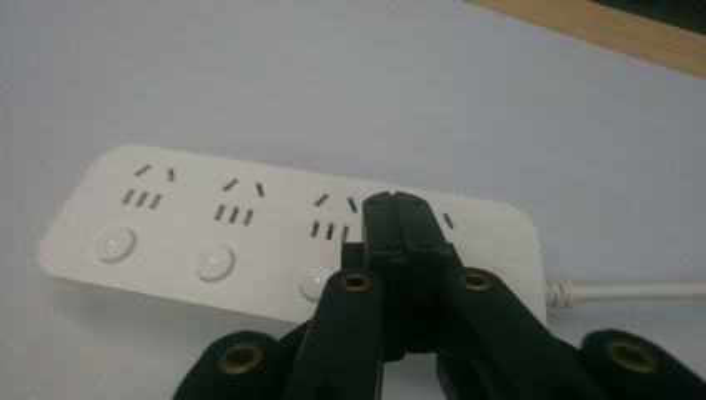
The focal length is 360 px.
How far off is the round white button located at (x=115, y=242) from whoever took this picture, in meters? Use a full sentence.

The image puts the round white button located at (x=115, y=242) at a depth of 0.144 meters.

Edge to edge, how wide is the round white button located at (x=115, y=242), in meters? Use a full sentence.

The round white button located at (x=115, y=242) is roughly 0.015 meters across.

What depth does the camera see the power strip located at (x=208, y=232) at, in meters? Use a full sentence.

Measured from the camera, the power strip located at (x=208, y=232) is 0.149 meters away.

